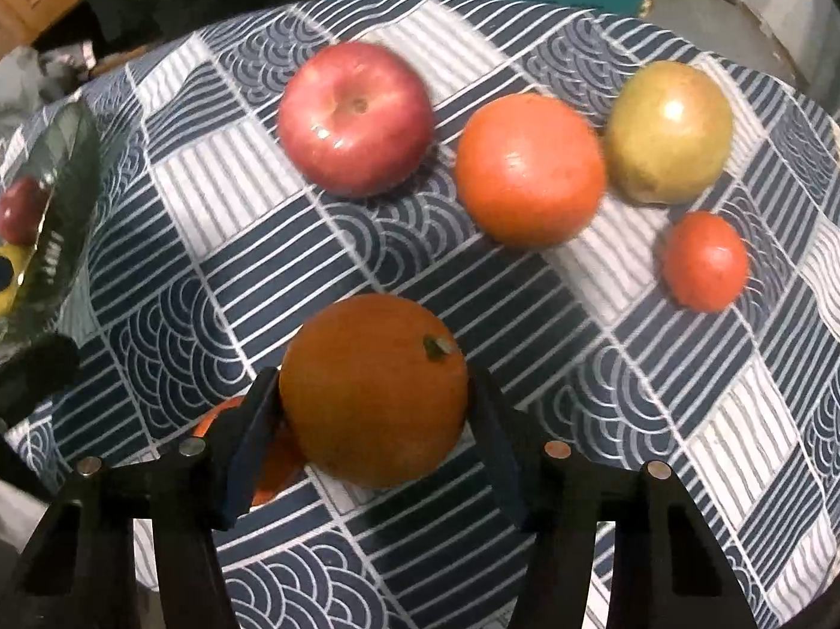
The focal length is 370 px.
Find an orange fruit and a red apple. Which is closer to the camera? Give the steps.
Orange fruit: at (375, 370), depth ≈ 9.6 cm
Red apple: at (354, 119), depth ≈ 13.5 cm
Depths: 9.6 < 13.5
Closer to the camera: orange fruit
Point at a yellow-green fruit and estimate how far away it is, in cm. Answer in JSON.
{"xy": [667, 140], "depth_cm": 11.1}
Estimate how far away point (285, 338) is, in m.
0.171
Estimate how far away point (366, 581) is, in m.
0.118
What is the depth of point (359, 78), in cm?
13.4
